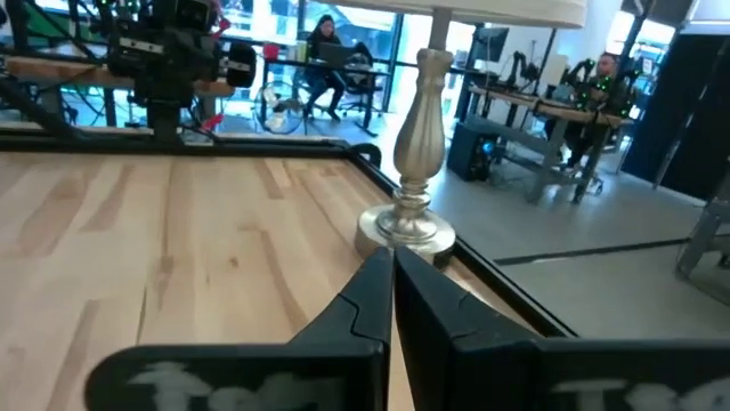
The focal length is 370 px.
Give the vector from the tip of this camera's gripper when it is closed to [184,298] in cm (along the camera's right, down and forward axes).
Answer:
(-17.8, 7.2, 23.7)

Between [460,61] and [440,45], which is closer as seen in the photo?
[440,45]

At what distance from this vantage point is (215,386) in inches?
1.34

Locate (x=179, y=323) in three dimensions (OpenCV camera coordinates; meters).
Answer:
(-0.158, 0.105, 0.318)

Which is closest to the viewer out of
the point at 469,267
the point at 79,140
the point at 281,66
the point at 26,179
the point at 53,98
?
the point at 469,267

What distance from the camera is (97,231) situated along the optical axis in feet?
1.393

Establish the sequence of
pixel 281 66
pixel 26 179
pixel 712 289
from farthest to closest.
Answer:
pixel 281 66 → pixel 712 289 → pixel 26 179

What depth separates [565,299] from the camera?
1.941 metres

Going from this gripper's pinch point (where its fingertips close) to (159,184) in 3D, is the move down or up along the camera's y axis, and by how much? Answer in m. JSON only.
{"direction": "up", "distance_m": 0.045}

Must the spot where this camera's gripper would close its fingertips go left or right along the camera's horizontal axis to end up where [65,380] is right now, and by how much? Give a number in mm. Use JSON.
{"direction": "left", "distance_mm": 217}

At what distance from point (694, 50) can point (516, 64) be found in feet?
5.876

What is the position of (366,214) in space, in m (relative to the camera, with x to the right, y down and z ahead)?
(0.005, 0.016, 0.495)

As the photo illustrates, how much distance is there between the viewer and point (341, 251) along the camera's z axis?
466mm

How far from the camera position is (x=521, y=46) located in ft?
12.634

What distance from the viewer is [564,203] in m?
3.326

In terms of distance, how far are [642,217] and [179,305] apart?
13.121ft

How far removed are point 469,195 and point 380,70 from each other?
8.027ft

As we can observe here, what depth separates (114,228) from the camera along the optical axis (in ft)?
1.426

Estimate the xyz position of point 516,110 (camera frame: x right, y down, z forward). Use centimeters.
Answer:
(160.7, -95.9, 387.4)

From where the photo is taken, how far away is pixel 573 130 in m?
3.170

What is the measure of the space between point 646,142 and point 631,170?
34.5 centimetres

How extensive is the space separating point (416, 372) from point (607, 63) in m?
3.975

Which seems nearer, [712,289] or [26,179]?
[26,179]

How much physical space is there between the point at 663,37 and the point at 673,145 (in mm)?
1108

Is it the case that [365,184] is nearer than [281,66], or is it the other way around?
[365,184]

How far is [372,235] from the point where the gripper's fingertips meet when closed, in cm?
34.3

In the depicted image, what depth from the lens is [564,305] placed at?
1.895 meters
